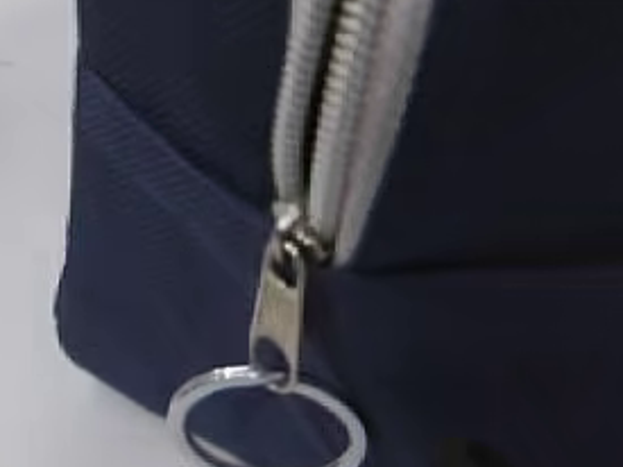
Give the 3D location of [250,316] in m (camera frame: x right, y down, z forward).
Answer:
(-0.009, 0.013, 0.172)

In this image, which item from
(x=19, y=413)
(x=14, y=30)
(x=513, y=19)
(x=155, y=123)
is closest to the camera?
(x=513, y=19)

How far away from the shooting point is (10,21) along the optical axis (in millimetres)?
343

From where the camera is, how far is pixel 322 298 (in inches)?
6.18

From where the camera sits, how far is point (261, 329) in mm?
168

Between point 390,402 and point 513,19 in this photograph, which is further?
point 390,402

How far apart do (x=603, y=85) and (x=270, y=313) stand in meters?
0.060

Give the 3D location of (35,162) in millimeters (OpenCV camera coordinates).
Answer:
(-76, -20, 301)

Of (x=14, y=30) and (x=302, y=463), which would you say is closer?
(x=302, y=463)

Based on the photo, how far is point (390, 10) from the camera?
0.120 m

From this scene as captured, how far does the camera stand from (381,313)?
0.154 metres

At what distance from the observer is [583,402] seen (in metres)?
0.157

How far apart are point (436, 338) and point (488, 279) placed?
12 millimetres

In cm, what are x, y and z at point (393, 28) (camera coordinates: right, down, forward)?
(0.9, -2.2, 12.2)

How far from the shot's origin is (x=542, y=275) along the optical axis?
14.7cm

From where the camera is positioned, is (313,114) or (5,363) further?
(5,363)

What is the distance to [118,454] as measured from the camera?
9.60 inches

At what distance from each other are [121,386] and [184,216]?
2.34 inches

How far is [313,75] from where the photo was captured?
131mm

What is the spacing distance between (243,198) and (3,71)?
19.0cm

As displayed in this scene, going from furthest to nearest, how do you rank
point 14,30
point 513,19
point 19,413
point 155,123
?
1. point 14,30
2. point 19,413
3. point 155,123
4. point 513,19

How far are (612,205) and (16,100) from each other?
21.9 cm
